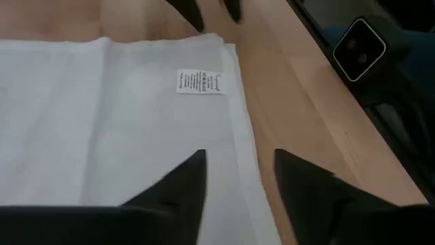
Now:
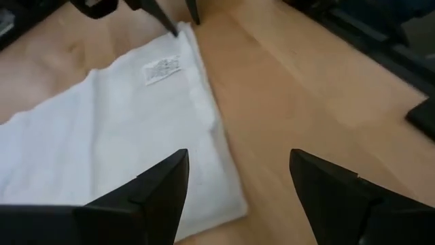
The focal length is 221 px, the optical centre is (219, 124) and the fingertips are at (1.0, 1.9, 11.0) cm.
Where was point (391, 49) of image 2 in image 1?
[417, 163]
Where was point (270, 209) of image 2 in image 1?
out of view
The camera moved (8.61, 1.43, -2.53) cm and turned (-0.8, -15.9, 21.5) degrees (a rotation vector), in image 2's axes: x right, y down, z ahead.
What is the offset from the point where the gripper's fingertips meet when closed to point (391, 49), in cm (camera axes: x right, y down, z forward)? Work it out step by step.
Same point in image 1: (417, 163)
Lens distortion: small
With the camera's turn undone = (417, 163) rotated by (0.8, 15.9, -21.5) degrees = (569, 55)
Disparity in x = 569 - 391 = 178 px
Pixels from centre = 569 - 219 = 350 px
Depth = (focal length * move right - pixels from centre * move ahead) / disparity = (221 * 8.61 - 350 * (-2.53)) / 178 = (1902.81 - (-885.5)) / 178 = 2788.31 / 178 = 15.7 cm
Right of the camera: about 12.4 cm
Down from the camera: about -5.4 cm
Offset = (right, down, depth) - fingertips = (12.4, -5.4, 15.7) - (1.0, 1.9, 11.0) = (11.4, -7.3, 4.7) cm
If I closed now, would that point be between the fingertips? no
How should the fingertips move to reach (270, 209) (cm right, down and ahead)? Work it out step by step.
Same point in image 1: out of view, so can't triangulate
Estimated depth: about 13.1 cm
Right of the camera = (x - centre x) * depth / focal length = (270 - 219) * 13.1 / 221 = 3.0 cm
Down from the camera = (y - centre y) * depth / focal length = (209 - 124) * 13.1 / 221 = 5.0 cm
Offset = (right, down, depth) - fingertips = (3.0, 5.0, 13.1) - (1.0, 1.9, 11.0) = (2.0, 3.1, 2.1) cm
If I closed now, would that point be between the fingertips? no
